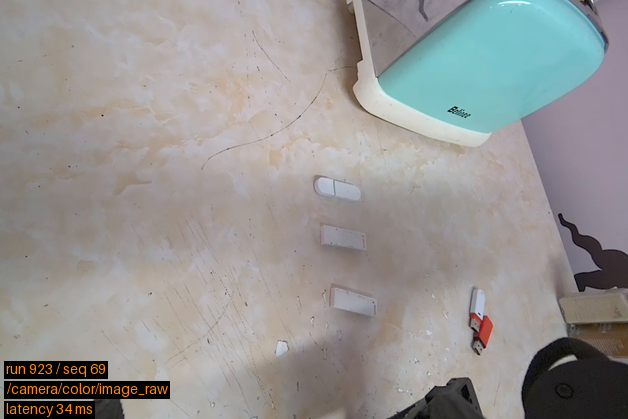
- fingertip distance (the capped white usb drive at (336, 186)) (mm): 276
